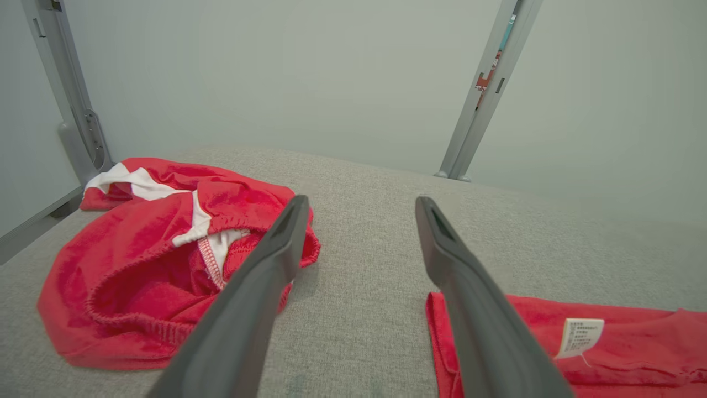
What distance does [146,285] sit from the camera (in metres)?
0.168

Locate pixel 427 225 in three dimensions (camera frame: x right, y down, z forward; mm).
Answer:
(24, 12, 89)

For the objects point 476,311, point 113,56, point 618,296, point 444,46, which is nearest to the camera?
point 476,311

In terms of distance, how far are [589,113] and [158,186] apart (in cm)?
85.2

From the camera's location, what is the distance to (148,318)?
0.147 metres

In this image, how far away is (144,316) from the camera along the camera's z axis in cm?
14.7

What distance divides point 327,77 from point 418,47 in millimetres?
212

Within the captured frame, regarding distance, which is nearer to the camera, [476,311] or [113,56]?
[476,311]

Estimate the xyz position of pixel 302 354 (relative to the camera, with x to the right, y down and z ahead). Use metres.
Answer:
(-0.033, 0.106, 0.172)

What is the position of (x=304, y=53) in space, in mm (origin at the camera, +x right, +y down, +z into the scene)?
(-109, -308, 603)

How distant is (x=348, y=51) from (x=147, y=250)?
0.559 meters

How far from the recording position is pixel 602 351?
18.1 centimetres

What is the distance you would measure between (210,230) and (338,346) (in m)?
0.114

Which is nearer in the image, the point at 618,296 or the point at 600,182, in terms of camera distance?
the point at 618,296

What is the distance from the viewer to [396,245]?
0.265m

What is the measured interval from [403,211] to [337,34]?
0.458m

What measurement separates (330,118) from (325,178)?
36.2cm

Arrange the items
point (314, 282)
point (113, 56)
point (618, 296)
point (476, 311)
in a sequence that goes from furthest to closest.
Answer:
point (113, 56) → point (618, 296) → point (314, 282) → point (476, 311)

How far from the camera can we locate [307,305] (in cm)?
19.8

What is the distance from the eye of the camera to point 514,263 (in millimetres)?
268

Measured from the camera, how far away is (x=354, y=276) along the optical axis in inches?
8.92

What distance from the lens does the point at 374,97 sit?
64.4 cm
